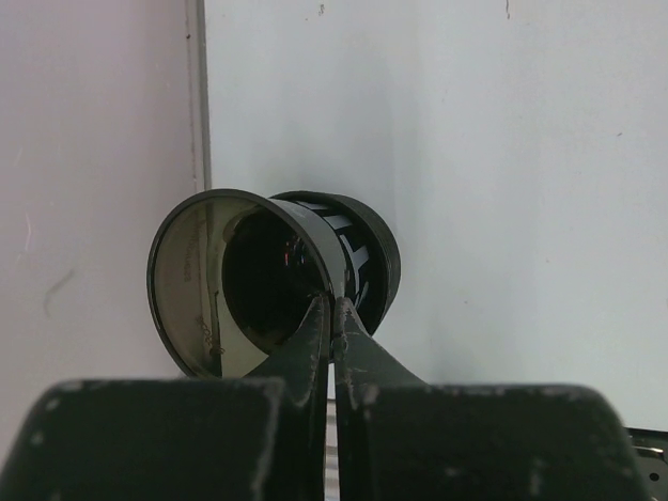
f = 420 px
Are the camera and pixel (415, 291) separated by more than 20 inches?
Answer:
Nope
Could you estimate how far pixel (444, 146) is from the camera in inches? Digits only.
Answer:
12.5
What's the z-distance of pixel (641, 404) from the camera in inches? Digits only.
Answer:
11.9
Seen from the camera, which is farther off, pixel (288, 275) or pixel (550, 118)?
Answer:
pixel (550, 118)
Let me check the distance from pixel (90, 96) to pixel (288, 275). Measure in inches. Digits only.
Answer:
7.9
What's the depth of pixel (649, 451) in this frame in inches? Digits only.
Answer:
11.9
If I'm looking through this camera, how far away is pixel (90, 96) in inches? Digits only.
Answer:
11.8
Please compute the straight-line distance between pixel (641, 404) and pixel (444, 146). Measure in inches. Digits only.
Answer:
9.4
